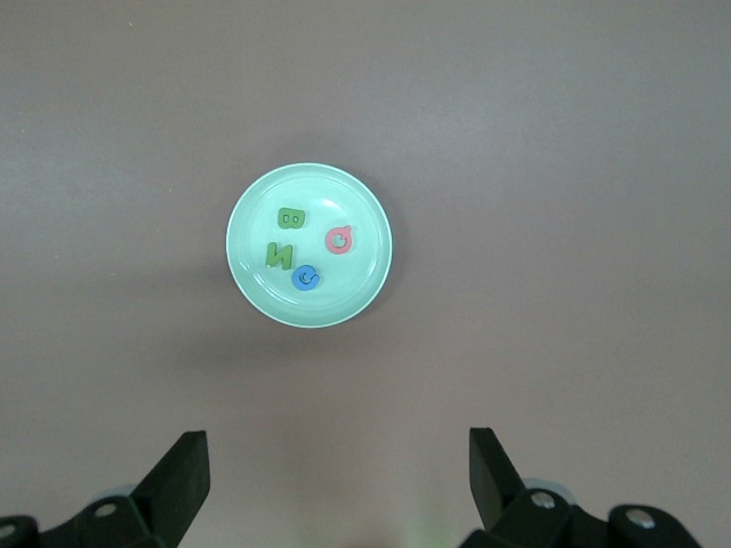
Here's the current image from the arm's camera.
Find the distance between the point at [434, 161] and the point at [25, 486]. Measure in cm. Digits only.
71.9
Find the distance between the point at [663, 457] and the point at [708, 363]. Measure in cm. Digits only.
14.3
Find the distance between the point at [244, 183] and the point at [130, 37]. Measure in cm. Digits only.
20.9
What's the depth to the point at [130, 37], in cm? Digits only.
50.7
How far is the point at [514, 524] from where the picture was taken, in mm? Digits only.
95
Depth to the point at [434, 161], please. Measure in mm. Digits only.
531
